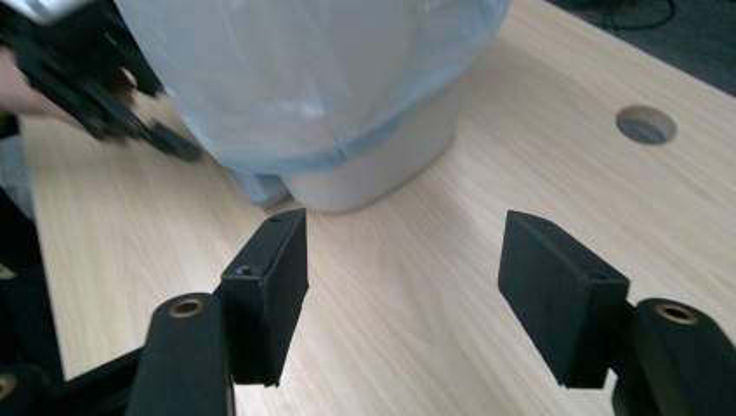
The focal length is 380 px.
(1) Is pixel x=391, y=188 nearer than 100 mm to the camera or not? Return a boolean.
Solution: False
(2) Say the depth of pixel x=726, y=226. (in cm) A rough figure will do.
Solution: ~28 cm.
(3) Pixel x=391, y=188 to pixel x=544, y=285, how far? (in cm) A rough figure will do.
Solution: ~25 cm.
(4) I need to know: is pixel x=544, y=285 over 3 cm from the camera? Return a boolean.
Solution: True
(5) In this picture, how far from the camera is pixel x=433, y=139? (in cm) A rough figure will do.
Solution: ~31 cm.
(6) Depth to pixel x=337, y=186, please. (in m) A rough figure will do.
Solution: ~0.29 m.
